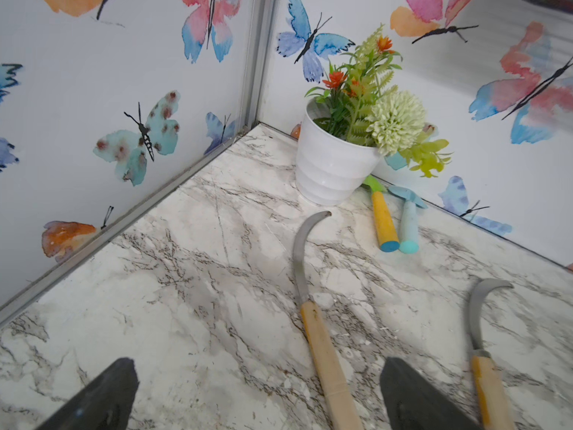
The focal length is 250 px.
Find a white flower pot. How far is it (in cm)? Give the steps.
Position in the image: (333, 164)
Edges: (298, 139), (358, 186)
Span in pixels = √((358 − 298)² + (186 − 139)²) = 76 px
True span ≈ 10.5 cm
Depth = focal length × true span ÷ span in pixels = 250 × 10.5 ÷ 76 = 34.5 cm
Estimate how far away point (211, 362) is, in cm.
23.8
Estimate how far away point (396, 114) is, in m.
0.271
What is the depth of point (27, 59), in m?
0.214
